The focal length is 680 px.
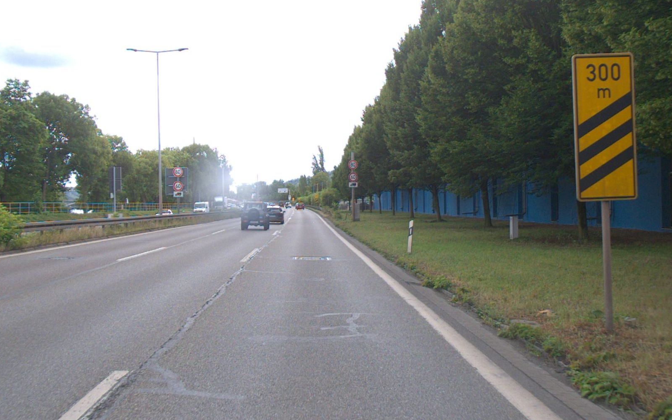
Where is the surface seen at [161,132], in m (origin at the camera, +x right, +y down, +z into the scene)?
(-11.78, -4.98, 45.21)

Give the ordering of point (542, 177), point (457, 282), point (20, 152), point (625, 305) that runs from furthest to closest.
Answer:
point (20, 152) → point (542, 177) → point (457, 282) → point (625, 305)

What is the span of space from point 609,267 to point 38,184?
6995cm

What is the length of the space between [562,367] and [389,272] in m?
8.96

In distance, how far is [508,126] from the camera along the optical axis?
21.9m

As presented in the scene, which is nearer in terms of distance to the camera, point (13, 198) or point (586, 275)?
point (586, 275)

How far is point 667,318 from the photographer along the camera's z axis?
28.5 ft

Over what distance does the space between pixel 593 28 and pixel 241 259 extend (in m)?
10.9

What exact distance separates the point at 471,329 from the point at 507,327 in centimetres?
53

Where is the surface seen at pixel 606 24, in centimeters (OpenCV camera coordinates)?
(447, -293, 1120)

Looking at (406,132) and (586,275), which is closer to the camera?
(586,275)

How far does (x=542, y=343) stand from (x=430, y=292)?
492 cm

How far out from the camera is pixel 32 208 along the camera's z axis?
76579 millimetres

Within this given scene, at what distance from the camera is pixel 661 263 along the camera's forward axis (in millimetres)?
15243

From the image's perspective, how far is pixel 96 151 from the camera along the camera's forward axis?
251 ft

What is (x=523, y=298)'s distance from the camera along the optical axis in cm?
1066

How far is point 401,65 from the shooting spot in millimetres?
37680

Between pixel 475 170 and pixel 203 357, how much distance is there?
59.2 feet

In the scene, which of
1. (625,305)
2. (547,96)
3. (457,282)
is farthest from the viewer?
(547,96)

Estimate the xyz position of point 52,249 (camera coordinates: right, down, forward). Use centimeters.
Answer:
(-967, 127, 2292)

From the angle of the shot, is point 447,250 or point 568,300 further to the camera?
point 447,250

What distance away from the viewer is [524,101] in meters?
21.3

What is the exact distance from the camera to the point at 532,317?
9390mm
